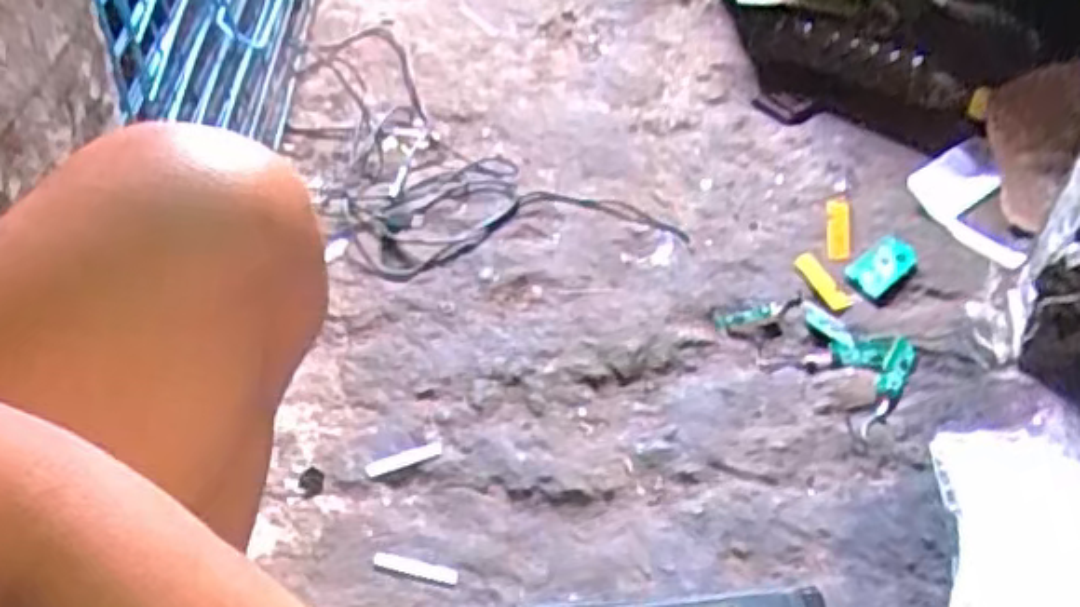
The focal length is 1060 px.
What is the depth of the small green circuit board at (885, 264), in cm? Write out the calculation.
Endpoints: (854, 288), (909, 243)
True size ≈ 7.0 cm
Size in pixels = √((909 - 854)² + (288 - 243)²) = 71 px
Depth = focal length · true size / size in pixels = 1060 · 7.0 / 71 = 104.5 cm
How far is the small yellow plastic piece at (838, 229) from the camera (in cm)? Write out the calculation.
Endpoints: (838, 196), (838, 262)
True size ≈ 6.6 cm
Size in pixels = 262 - 196 = 66 px
Depth = focal length · true size / size in pixels = 1060 · 6.6 / 66 = 106.0 cm
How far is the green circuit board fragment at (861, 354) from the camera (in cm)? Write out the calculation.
Endpoints: (802, 320), (916, 362)
True size ≈ 11.0 cm
Size in pixels = √((916 - 802)² + (362 - 320)²) = 121 px
Depth = focal length · true size / size in pixels = 1060 · 11.0 / 121 = 96.4 cm
